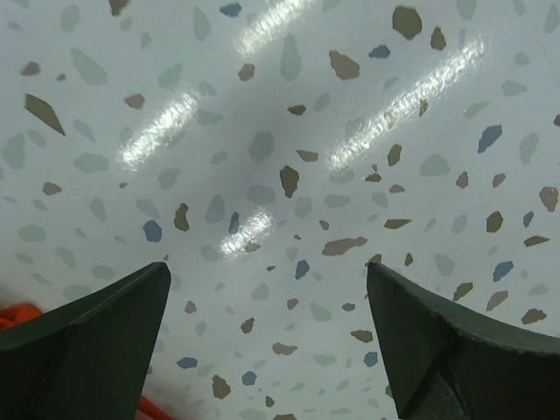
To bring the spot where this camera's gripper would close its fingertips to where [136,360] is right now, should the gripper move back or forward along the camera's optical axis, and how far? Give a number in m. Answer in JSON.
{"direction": "back", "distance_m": 0.034}

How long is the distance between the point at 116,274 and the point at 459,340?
0.734 feet

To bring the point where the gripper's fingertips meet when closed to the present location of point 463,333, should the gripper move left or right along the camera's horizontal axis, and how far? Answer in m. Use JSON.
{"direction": "right", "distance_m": 0.048}

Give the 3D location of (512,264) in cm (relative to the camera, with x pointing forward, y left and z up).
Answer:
(24.9, -16.7, -3.8)

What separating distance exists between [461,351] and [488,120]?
0.185 m

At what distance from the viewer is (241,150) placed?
20.7cm

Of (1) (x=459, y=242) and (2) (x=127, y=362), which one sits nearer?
(2) (x=127, y=362)

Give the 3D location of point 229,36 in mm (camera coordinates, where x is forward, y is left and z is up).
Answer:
(184, 30, 96)

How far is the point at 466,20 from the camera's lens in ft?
0.616

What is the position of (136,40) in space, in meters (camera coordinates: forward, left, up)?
(0.182, 0.080, 0.093)

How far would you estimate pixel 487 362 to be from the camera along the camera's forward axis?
62mm

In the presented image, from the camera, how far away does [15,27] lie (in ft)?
0.581

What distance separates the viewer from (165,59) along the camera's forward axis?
186 millimetres

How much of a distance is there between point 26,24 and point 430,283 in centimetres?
29.5

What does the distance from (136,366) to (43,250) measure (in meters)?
0.159

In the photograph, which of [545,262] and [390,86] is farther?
[545,262]

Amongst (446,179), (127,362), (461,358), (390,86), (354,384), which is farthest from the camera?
(354,384)

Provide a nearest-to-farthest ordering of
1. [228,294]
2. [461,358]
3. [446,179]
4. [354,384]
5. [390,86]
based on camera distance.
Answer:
[461,358] → [390,86] → [446,179] → [228,294] → [354,384]

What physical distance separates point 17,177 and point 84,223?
0.150 ft

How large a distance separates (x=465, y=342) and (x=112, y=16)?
0.212 m

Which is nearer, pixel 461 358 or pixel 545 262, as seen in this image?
pixel 461 358

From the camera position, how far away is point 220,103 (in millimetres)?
197

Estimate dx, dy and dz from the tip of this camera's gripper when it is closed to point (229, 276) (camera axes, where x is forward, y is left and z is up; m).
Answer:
(0.092, 0.031, -0.021)

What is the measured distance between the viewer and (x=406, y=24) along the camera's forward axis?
187mm

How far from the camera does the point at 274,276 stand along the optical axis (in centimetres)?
24.2

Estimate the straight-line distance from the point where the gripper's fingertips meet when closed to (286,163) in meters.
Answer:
0.085

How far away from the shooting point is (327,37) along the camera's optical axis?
0.187 metres
